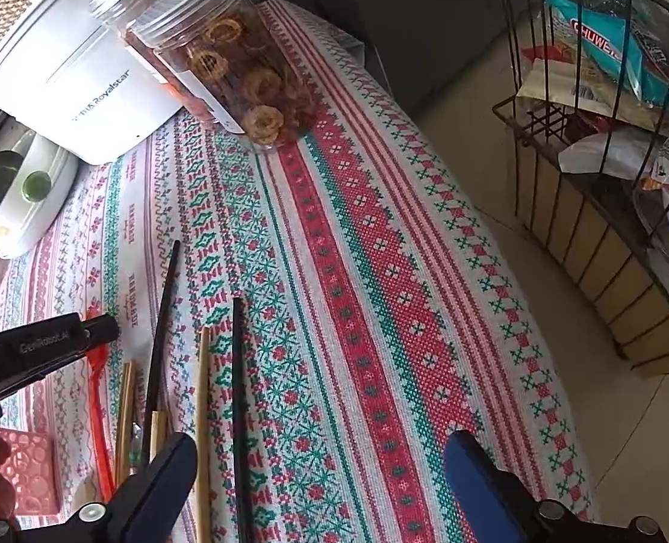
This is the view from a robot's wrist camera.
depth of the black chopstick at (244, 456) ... 0.15m
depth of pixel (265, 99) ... 0.20m
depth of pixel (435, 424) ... 0.13m
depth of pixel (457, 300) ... 0.15m
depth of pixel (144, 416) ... 0.18m
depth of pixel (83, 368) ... 0.22m
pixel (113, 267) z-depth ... 0.25m
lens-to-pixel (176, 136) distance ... 0.28m
